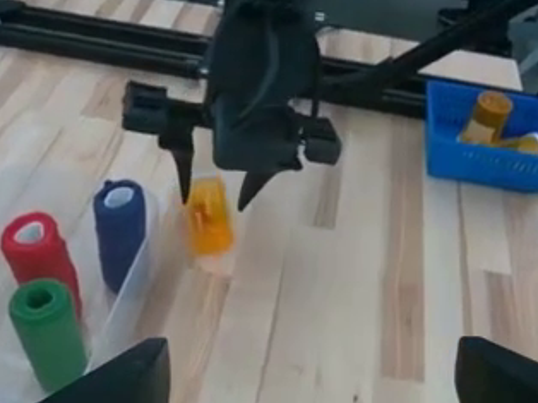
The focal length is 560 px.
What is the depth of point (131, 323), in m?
0.482
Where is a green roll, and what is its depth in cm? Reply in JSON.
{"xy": [40, 304], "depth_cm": 35.9}
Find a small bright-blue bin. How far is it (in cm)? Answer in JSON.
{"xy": [504, 168], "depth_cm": 63.0}
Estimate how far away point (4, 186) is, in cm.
56.9
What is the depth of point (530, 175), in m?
0.633
